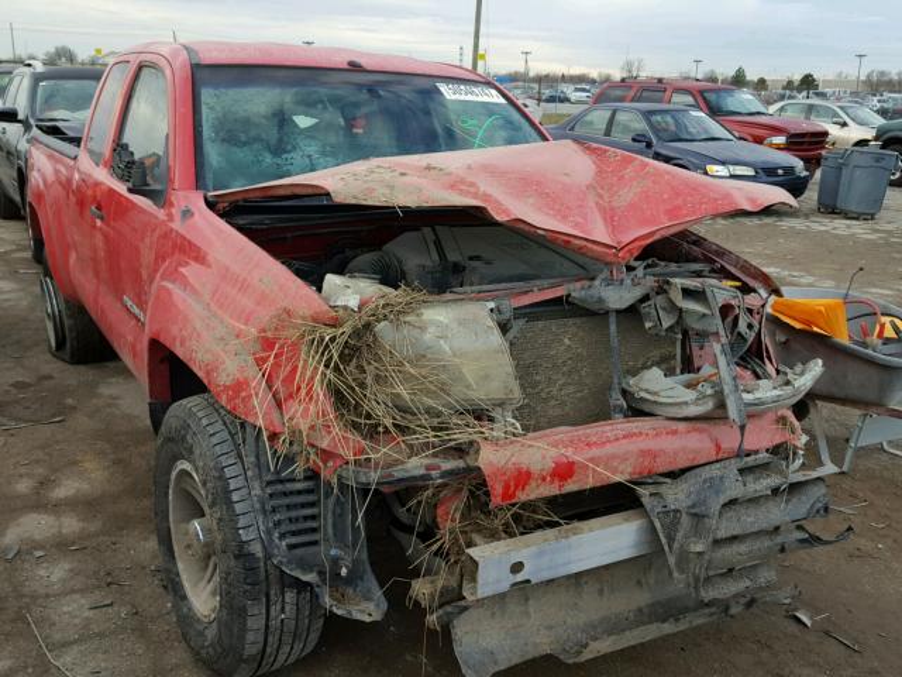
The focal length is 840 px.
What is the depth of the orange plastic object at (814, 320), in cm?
343.8
